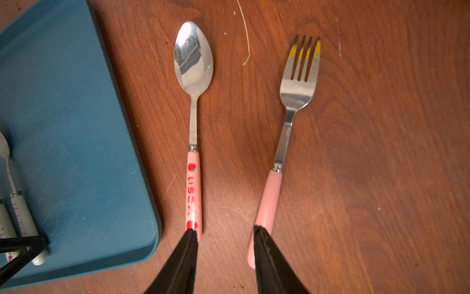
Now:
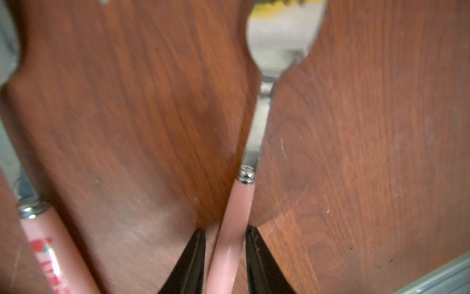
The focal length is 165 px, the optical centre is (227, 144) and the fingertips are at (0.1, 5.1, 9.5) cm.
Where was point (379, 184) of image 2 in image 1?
[439, 195]
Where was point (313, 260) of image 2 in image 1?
[366, 261]
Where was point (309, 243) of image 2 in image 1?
[360, 238]
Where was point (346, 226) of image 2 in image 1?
[405, 234]
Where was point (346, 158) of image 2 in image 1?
[392, 161]
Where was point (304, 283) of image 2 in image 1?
[357, 287]
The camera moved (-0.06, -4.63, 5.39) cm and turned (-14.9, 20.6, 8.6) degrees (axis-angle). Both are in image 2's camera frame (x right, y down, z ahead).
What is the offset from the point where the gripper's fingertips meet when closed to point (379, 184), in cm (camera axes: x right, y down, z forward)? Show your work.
Match in image 1: (439, 195)
Lens distortion: small
Corrected for the turn = (439, 195) rotated by (14.9, -20.6, -8.6) degrees = (327, 124)
Disparity in y = 124 - 184 = -60 px
Pixels from centre = 124 - 144 = -20 px
Depth = (focal length · move down - pixels from centre · move ahead) / disparity = (165 · (-4.63) - (-20) · 5.39) / (-60) = (-763.95 - (-107.8)) / (-60) = -656.15 / (-60) = 10.9 cm
Right of the camera ≈ 10.1 cm
Down from the camera ≈ 2.5 cm
Offset = (right, down, depth) - fingertips = (10.1, 2.5, 10.9) - (0.1, 5.1, 9.5) = (10.0, -2.6, 1.4) cm
Would closing now pinch that exact spot? no
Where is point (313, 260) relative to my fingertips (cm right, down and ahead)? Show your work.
Match in image 1: (366, 261)
Lens distortion: small
Corrected for the turn = (366, 261) rotated by (14.9, -20.6, -8.6) degrees = (285, 179)
Disparity in y = 179 - 260 = -81 px
Pixels from centre = 179 - 144 = 35 px
Depth = (focal length · move down - pixels from centre · move ahead) / disparity = (165 · (-4.63) - 35 · 5.39) / (-81) = (-763.95 - 188.65) / (-81) = -952.6 / (-81) = 11.8 cm
Right of the camera ≈ 6.2 cm
Down from the camera ≈ 7.7 cm
Offset = (right, down, depth) - fingertips = (6.2, 7.7, 11.8) - (0.1, 5.1, 9.5) = (6.1, 2.6, 2.3) cm
Would closing now pinch that exact spot? no
